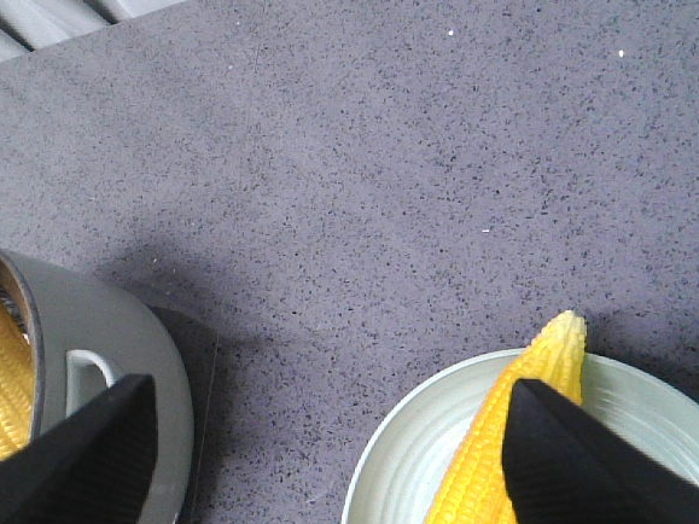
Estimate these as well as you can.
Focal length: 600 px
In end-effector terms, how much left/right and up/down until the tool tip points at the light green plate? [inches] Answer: right 2 and down 5
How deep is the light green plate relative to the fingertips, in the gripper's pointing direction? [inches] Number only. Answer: 6
